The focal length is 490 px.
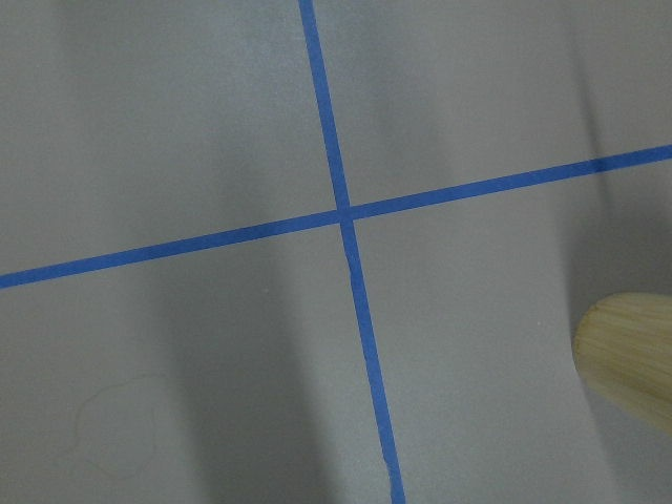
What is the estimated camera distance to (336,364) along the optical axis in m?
0.36

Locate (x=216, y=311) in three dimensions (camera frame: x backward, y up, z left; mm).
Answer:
(-361, -45, 90)

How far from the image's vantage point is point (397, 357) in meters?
0.35

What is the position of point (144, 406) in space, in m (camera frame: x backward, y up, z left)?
(-0.363, -0.117, 0.144)

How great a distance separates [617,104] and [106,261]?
39.2cm

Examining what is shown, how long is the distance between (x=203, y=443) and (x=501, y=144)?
1.020ft

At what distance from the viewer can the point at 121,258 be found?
364 millimetres

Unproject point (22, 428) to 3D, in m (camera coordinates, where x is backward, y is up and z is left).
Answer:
(-0.367, -0.136, 0.239)

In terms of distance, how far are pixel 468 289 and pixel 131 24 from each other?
0.32 meters

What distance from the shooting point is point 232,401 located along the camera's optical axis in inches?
14.18

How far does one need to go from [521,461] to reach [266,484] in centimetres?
18.7

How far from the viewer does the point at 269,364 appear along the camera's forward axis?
0.36 metres

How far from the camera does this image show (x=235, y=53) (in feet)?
1.19

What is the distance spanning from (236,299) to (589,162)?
0.28 metres

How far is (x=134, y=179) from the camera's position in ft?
1.19

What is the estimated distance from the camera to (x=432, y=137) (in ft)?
1.16

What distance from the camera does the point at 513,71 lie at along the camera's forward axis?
35.2cm

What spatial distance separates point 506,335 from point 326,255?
5.64 inches
